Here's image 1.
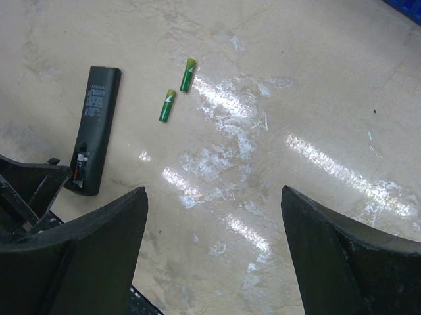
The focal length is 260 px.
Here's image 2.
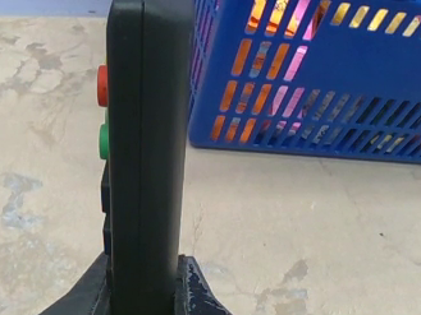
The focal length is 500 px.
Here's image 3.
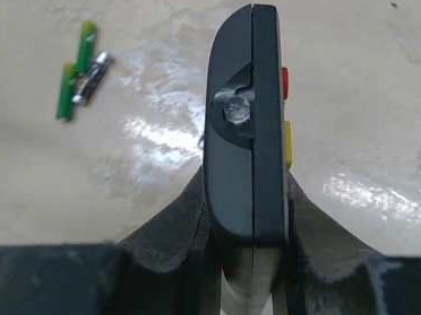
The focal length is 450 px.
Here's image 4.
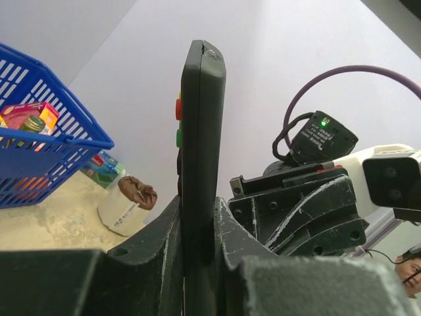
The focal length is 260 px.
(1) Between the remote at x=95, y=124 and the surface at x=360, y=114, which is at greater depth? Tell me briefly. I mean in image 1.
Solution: It's the remote at x=95, y=124.
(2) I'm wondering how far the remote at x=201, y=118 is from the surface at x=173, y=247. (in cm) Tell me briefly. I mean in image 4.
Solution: 4.9 centimetres
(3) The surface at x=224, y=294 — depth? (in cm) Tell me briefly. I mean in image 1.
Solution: Its depth is about 31.5 centimetres.
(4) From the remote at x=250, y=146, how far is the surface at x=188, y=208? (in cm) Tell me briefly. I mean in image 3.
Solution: ~3.5 centimetres
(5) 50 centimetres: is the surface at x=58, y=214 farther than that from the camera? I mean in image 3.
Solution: No
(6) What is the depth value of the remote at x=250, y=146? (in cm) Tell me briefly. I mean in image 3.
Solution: Maybe 7.2 centimetres.
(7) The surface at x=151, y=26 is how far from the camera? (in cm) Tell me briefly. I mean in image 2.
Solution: About 7.5 centimetres.
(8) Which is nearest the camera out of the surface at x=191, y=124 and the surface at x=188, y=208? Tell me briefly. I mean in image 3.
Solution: the surface at x=188, y=208
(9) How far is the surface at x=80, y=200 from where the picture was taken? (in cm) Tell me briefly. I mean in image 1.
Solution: 37.6 centimetres, roughly.
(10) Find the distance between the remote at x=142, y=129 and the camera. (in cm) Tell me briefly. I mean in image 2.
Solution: Roughly 8.3 centimetres from the viewpoint.
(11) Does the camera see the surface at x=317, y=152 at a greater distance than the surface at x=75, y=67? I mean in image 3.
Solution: No
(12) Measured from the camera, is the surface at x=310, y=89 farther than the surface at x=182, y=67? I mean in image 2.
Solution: Yes
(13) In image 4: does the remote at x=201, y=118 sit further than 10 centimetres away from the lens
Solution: No
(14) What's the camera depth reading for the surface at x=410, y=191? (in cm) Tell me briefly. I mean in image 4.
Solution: Looks like 19.3 centimetres.
